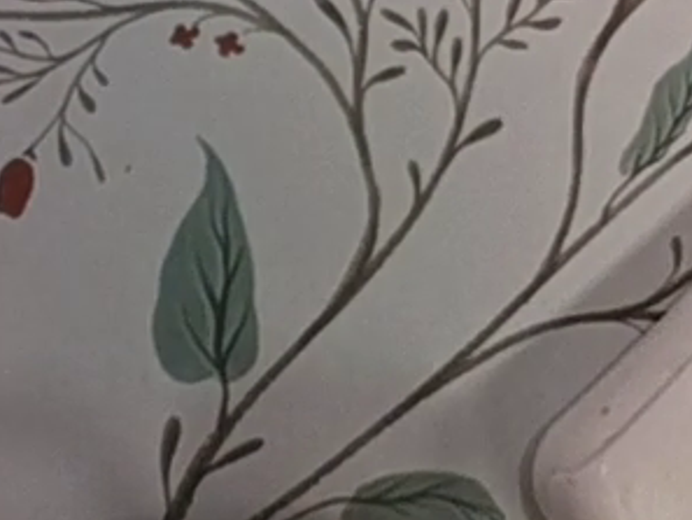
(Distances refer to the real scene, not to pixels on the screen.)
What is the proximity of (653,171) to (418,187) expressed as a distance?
0.125 ft

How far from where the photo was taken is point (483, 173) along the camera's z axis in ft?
0.369

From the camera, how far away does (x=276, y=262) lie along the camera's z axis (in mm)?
107

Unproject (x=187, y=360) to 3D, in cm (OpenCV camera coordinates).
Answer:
(-2.1, 1.3, 10.3)

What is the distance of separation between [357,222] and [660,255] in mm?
47

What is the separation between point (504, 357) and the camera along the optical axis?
0.359ft

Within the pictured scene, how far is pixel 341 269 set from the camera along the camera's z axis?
108 millimetres

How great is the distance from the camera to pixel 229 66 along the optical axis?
0.109 m

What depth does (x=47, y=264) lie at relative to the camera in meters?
0.102

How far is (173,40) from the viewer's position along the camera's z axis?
108mm

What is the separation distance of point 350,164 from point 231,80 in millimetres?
21

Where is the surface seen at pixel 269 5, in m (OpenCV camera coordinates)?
(-0.011, -0.037, 0.111)

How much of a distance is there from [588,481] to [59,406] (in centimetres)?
6.8

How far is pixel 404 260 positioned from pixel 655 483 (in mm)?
45

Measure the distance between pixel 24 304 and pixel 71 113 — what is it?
2.7cm

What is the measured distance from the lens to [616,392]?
9.6 cm

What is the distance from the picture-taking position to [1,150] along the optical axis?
0.103 metres

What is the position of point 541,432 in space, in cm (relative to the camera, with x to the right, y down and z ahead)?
(2.8, 2.5, 10.9)
